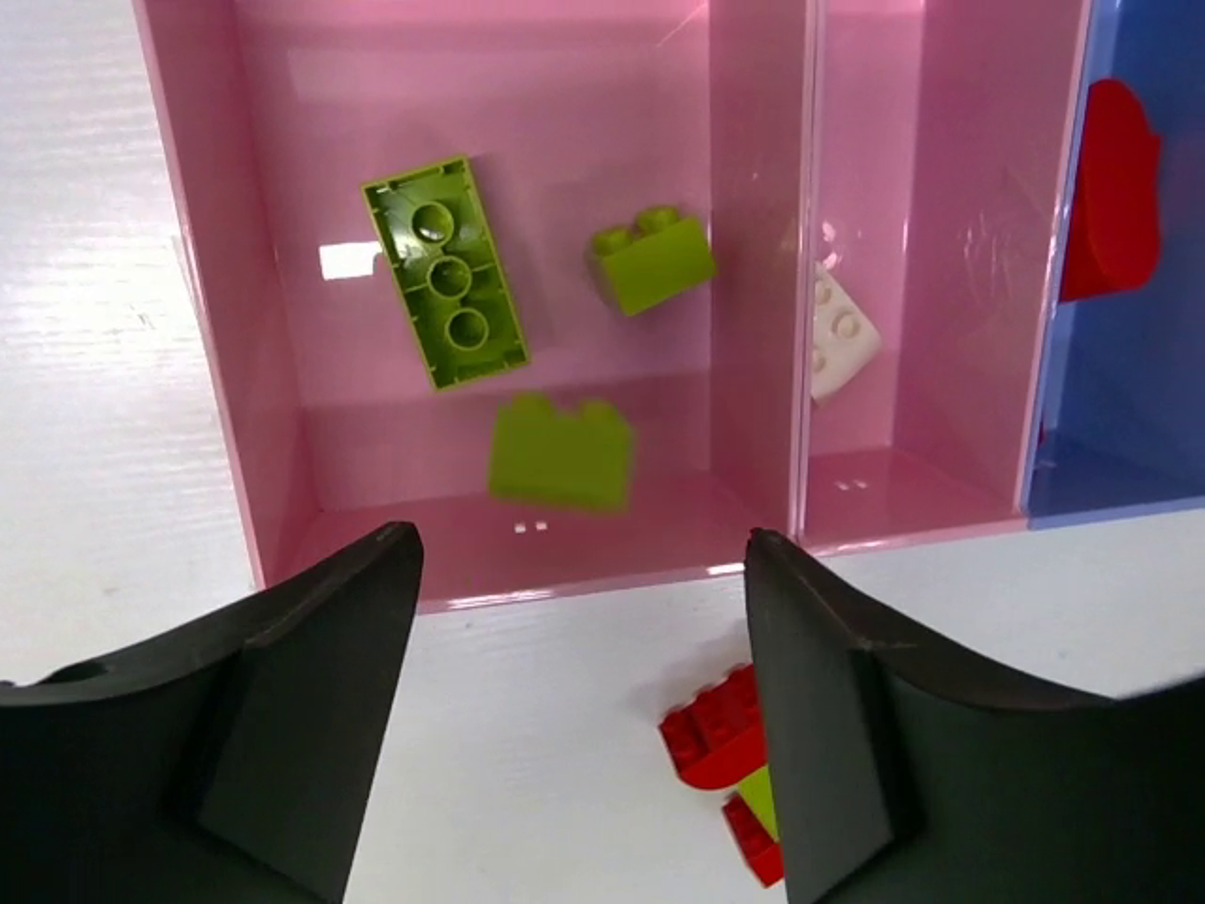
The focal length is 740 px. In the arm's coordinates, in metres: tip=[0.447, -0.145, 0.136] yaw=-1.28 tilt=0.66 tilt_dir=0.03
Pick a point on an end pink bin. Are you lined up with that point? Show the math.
End pink bin: at (876, 140)
Going straight down, the gripper lands at: (527, 437)
Error right in the picture ≈ 0.122 m
Error up in the picture ≈ 0.097 m
Picture right, in the arm's axes = (cos(yaw), sin(yaw)) = (cos(-1.28), sin(-1.28)) = (0.287, -0.958)
Picture up, in the arm's axes = (-sin(yaw), cos(yaw)) = (0.958, 0.287)
Move = error right · picture right + error up · picture up = 0.122 · (0.287, -0.958) + 0.097 · (0.958, 0.287) = (0.128, -0.089) m
New position = tip + move = (0.447, -0.145) + (0.128, -0.089) = (0.575, -0.234) m
Distance to move = √(0.128² + (-0.089)²) = 0.156 m
Lined up (within 0.02 m)? 0.156 ≥ 0.02, so no
